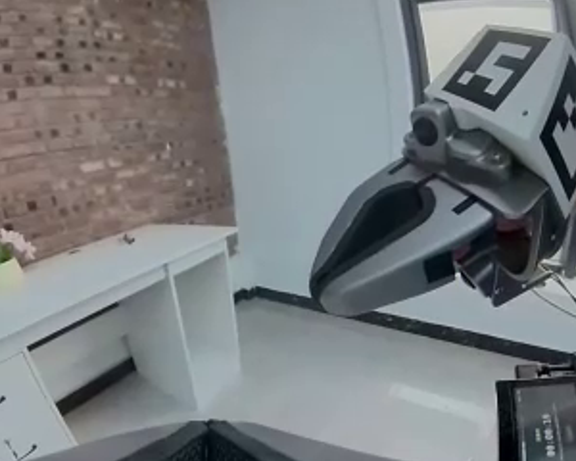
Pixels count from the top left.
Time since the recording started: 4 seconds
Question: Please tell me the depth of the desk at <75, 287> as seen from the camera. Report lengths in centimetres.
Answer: 66.6

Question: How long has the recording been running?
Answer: It has been running for 4 seconds.

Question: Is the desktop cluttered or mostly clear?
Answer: The desktop is mostly clear.

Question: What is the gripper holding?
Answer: Nothing visible

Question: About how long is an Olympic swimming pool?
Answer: 50 metres

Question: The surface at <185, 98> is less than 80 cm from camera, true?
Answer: No

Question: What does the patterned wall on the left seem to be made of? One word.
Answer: Brick

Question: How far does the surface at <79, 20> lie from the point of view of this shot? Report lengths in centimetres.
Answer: 104.0

